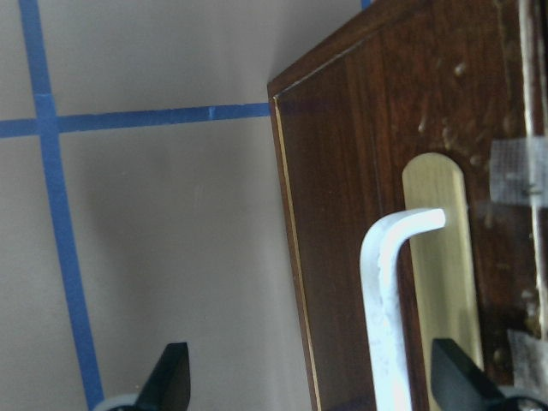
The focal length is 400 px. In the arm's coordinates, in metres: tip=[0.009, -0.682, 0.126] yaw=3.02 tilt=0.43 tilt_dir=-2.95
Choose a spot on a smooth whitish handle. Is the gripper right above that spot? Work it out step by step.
Smooth whitish handle: at (389, 233)
Spot straight below the gripper: (225, 294)
Gap right in the image ≈ 0.016 m
Gap up in the image ≈ 0.047 m
Image right, in the arm's axes = (cos(yaw), sin(yaw)) = (cos(3.02), sin(3.02)) = (-0.993, 0.121)
Image up, in the arm's axes = (-sin(yaw), cos(yaw)) = (-0.121, -0.993)
Move = gap right × image right + gap up × image up = 0.016 × (-0.993, 0.121) + 0.047 × (-0.121, -0.993) = (-0.022, -0.045) m
New position = tip + move = (0.009, -0.682) + (-0.022, -0.045) = (-0.013, -0.727) m
Distance to move = √((-0.022)² + (-0.045)²) = 0.050 m
Lined up (within 0.02 m)? 0.050 ≥ 0.02, so no
